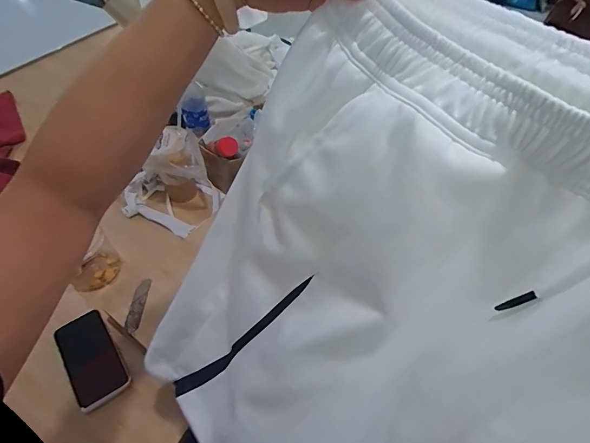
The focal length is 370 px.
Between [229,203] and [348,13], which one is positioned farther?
[229,203]

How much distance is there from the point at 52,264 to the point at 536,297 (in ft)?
1.092

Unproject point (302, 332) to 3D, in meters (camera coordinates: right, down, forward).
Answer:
(0.006, 0.093, 0.305)

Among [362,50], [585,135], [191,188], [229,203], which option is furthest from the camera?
[191,188]

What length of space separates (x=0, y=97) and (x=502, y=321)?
4.249 ft

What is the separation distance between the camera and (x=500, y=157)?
0.690 feet

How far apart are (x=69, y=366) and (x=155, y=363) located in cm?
25.7

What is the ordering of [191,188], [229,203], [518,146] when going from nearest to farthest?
[518,146], [229,203], [191,188]

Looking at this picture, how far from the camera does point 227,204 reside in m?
0.357

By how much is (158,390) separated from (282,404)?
316mm

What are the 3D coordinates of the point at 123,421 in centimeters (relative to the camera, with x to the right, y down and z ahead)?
(-26.3, 30.7, 56.1)

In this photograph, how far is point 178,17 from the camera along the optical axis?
261 mm

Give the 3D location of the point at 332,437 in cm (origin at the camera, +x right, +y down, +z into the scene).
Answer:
(3.3, 19.0, 32.3)

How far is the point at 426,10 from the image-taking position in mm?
228

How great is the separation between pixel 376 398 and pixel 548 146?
0.718ft

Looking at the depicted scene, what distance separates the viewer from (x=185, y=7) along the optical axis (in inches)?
10.35

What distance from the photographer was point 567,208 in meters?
0.204

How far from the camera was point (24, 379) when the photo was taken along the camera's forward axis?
0.541 meters

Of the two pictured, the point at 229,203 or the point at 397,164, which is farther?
the point at 229,203

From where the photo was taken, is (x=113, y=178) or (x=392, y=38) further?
(x=113, y=178)

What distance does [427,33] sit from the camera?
0.687 feet

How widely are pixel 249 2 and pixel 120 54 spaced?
0.107 metres

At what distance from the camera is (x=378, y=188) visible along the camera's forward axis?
23.1 cm
